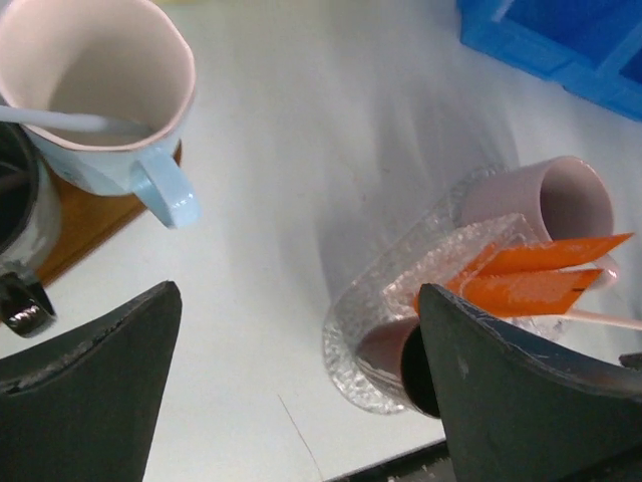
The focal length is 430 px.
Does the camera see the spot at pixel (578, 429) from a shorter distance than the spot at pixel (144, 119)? Yes
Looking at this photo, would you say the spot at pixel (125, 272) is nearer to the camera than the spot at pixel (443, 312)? No
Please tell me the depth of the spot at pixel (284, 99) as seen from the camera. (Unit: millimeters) I'd estimate 373 mm.
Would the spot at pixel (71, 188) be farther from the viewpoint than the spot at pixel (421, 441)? No
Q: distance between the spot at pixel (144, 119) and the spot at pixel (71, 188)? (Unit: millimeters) It's about 69 mm.
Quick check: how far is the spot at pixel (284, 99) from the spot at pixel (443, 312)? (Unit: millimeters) roughly 294 mm
